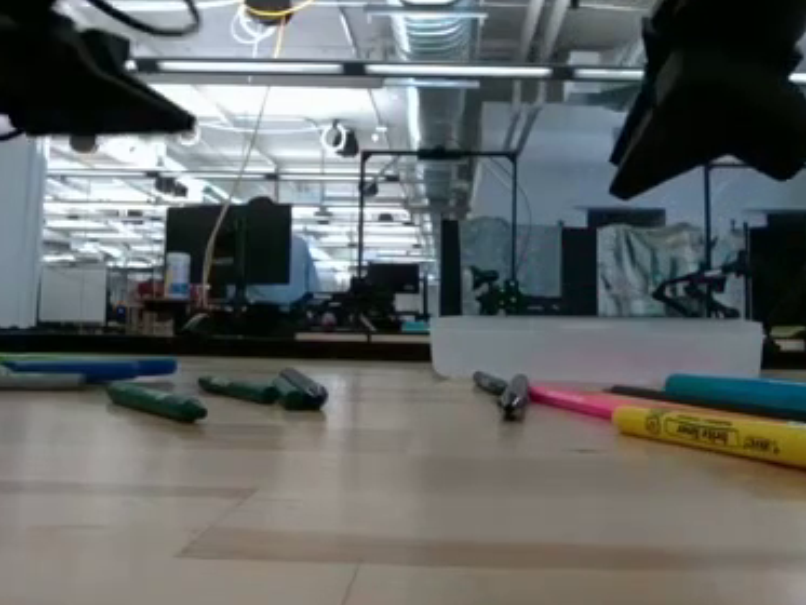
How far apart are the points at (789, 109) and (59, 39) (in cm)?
34.8
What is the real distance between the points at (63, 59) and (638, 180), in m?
0.310
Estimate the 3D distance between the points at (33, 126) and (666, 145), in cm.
32.6
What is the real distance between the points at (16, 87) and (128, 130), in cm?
5.8
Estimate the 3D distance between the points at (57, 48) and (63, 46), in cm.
0.6
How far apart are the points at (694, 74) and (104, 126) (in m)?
0.313
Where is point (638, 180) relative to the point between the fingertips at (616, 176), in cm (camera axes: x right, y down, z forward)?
0.4, 0.5, -2.7
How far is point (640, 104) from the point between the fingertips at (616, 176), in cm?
4.0
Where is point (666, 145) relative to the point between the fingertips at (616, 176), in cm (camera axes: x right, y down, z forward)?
1.3, -0.9, -4.6
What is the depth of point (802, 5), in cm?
29.6
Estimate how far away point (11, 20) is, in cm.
33.2
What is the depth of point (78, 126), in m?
0.390
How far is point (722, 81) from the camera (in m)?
0.256
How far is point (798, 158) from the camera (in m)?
0.265
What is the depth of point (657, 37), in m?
0.363
